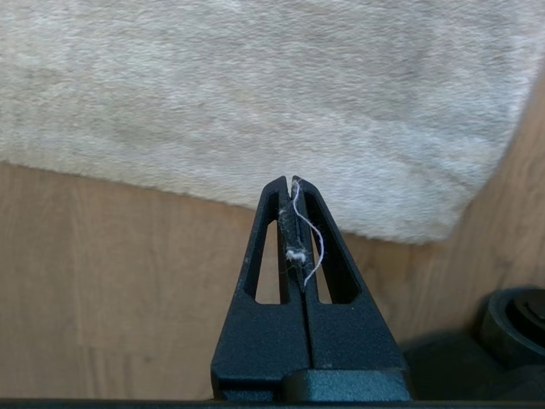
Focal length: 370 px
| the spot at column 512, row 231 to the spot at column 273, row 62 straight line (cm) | 36.6 |
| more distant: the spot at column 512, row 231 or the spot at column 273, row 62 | spot at column 512, row 231 |
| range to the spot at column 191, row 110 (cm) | 41.3 |
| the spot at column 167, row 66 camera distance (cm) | 39.5 |
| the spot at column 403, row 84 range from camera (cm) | 40.3 |
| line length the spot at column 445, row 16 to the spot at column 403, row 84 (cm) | 7.3 |
